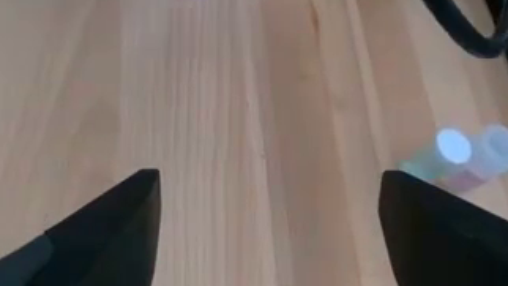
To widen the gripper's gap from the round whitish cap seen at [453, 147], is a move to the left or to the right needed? Left
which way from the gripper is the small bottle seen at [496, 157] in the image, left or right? Right
